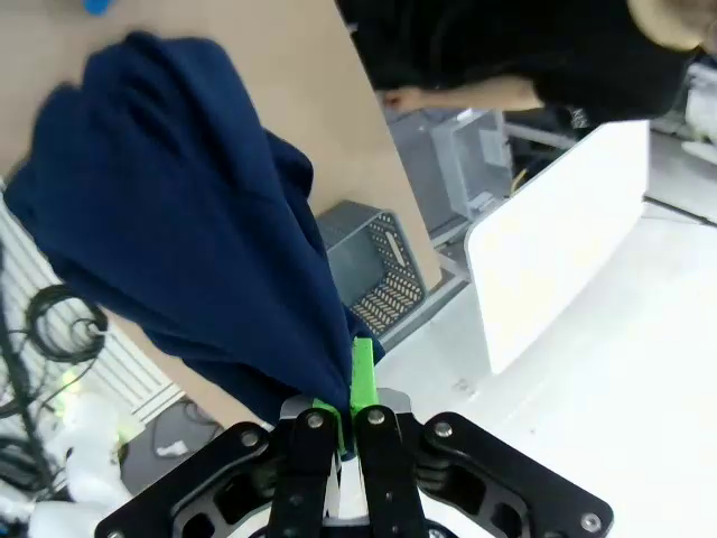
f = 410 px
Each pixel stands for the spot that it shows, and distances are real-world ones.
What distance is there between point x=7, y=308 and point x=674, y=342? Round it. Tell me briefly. Going straight from point x=7, y=308 to point x=674, y=342 covers 246 cm.
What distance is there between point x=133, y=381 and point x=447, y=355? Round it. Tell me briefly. Going straight from point x=133, y=381 to point x=447, y=355 covers 160 cm.
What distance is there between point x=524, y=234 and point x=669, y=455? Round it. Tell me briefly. Going straight from point x=524, y=234 to point x=669, y=455 covers 120 cm.
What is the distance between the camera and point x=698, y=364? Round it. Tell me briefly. Point x=698, y=364 has a depth from the camera of 141 cm.
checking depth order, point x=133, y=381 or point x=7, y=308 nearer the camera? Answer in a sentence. The nearer to the camera, of point x=133, y=381 and point x=7, y=308, is point x=7, y=308.
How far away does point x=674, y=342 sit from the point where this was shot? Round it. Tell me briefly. Point x=674, y=342 lies at roughly 155 cm from the camera.
